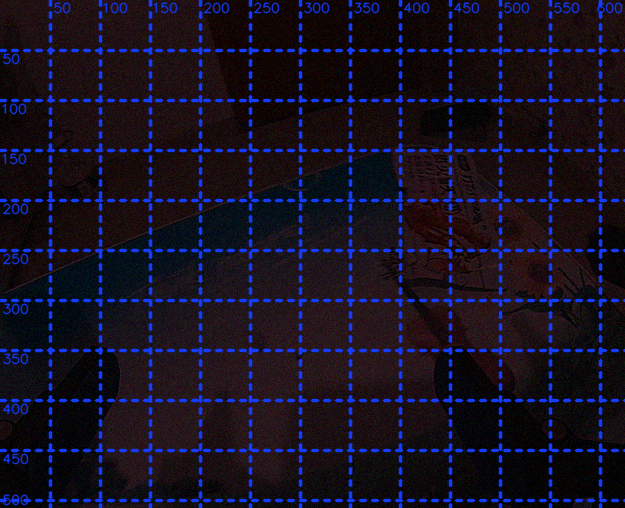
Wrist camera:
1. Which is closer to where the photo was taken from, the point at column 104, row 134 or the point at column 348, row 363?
point at column 348, row 363
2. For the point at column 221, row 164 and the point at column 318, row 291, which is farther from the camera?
point at column 221, row 164
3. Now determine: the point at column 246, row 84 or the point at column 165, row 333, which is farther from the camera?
point at column 246, row 84
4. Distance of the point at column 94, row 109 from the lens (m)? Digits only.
1.25
